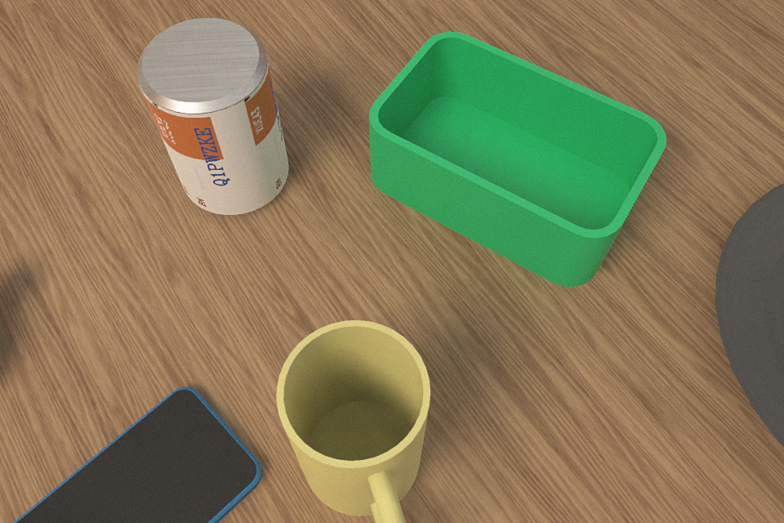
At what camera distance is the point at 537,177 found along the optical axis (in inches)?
19.45

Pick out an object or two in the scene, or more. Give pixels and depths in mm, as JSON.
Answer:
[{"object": "bin", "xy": [514, 149], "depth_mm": 506}]

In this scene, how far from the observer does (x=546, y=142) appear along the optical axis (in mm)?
509

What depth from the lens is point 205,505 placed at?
0.380 metres

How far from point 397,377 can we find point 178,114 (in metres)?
0.187

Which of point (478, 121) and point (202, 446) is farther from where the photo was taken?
point (478, 121)

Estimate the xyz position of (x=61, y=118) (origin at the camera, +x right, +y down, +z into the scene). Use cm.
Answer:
(-24.3, -10.6, 52.2)

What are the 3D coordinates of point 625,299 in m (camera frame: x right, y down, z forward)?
(0.149, 0.024, 0.451)

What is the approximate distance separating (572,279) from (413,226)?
0.358ft

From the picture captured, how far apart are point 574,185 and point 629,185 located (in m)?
0.037

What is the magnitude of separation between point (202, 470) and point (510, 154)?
0.291 m

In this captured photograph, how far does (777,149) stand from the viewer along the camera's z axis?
512mm

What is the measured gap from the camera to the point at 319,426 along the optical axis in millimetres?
405

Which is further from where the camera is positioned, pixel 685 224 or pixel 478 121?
pixel 478 121

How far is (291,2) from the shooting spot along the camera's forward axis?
583 millimetres

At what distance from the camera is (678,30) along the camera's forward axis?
22.46 inches

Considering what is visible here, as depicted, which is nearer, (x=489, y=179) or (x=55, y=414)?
(x=55, y=414)

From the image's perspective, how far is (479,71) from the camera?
0.493 meters
